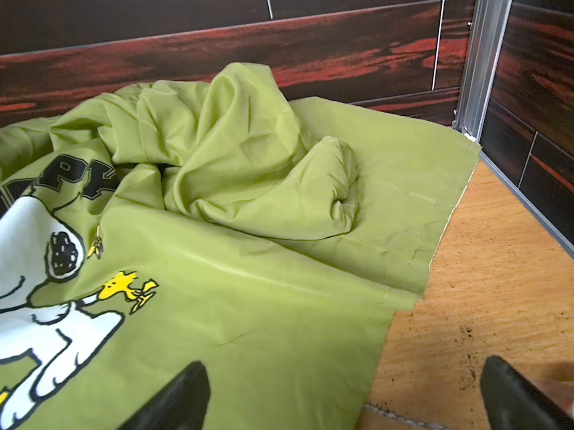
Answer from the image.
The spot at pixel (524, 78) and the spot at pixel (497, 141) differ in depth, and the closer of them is the spot at pixel (524, 78).
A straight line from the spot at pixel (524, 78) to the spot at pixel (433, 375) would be 13.8 inches long.
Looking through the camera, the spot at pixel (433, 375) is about 6.7 inches away.
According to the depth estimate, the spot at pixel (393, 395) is 6.7 inches from the camera.
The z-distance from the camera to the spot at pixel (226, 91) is 12.0 inches.
